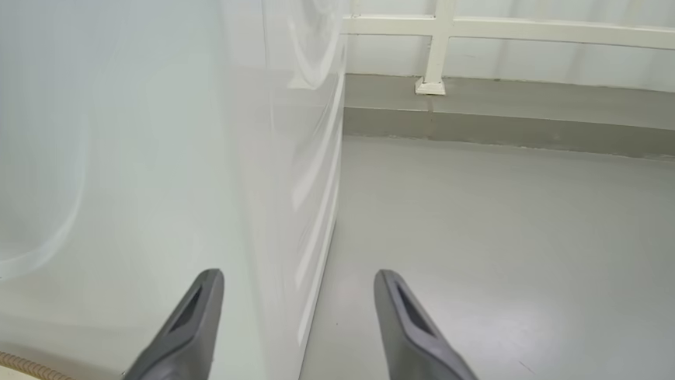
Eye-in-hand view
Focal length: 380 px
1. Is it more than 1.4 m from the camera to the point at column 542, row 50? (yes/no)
no
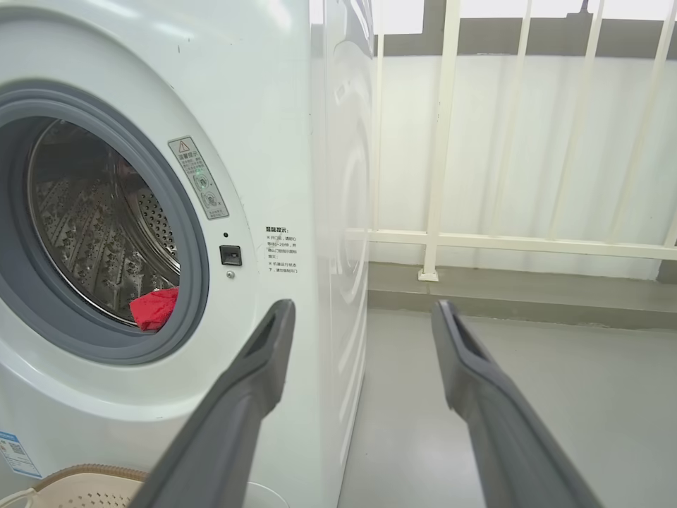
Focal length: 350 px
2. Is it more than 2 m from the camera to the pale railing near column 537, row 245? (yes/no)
no
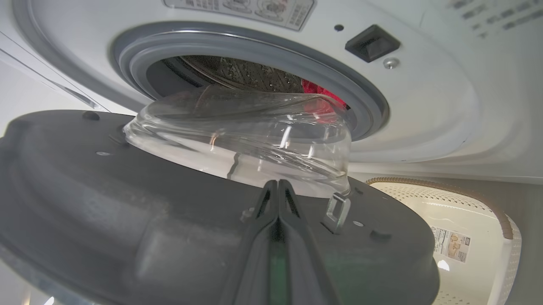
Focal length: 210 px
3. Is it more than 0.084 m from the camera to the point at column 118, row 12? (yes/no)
yes
